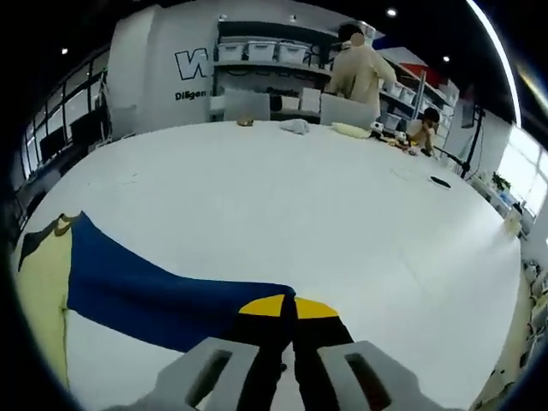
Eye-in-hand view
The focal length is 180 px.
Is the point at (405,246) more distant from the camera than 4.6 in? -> yes
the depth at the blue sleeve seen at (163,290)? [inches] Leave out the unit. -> 5.2
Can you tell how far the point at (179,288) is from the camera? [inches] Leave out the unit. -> 5.4
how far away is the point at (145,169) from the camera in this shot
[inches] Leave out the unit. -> 14.2
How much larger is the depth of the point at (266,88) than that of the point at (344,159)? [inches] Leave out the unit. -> 60.3
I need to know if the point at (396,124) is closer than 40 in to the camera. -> no
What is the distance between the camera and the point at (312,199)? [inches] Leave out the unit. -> 12.3
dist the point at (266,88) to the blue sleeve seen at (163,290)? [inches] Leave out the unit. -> 103.4
